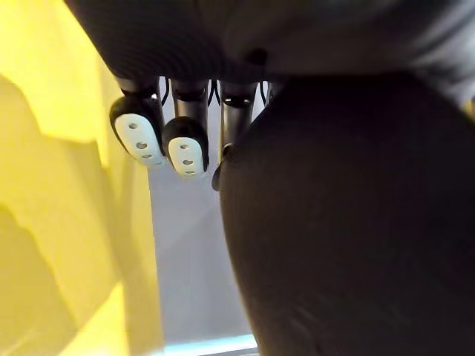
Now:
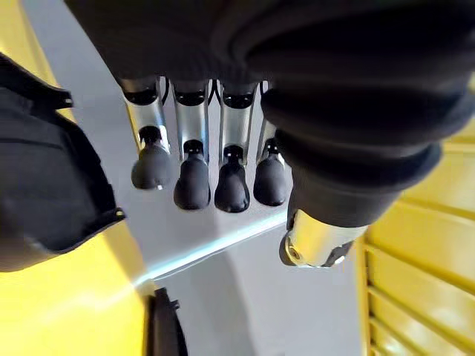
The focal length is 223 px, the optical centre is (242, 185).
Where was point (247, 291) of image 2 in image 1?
out of view
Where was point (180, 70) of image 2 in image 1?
on the gripper
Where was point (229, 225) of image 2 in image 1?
hidden
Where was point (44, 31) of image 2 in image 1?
hidden
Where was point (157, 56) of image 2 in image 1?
on the gripper
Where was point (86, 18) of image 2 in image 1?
on the gripper
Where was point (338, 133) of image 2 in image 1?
on the gripper
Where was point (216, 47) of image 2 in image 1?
on the gripper
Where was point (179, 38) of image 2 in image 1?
on the gripper
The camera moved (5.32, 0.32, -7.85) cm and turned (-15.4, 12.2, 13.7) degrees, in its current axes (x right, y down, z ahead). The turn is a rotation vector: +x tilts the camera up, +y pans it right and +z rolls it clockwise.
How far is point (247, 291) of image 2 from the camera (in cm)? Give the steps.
In image 1: out of view, so can't triangulate
Depth by eye ≈ 100.4 cm
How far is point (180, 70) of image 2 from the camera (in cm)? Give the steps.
In image 1: it moves with the camera, so can't triangulate
Depth by eye ≈ 6.5 cm
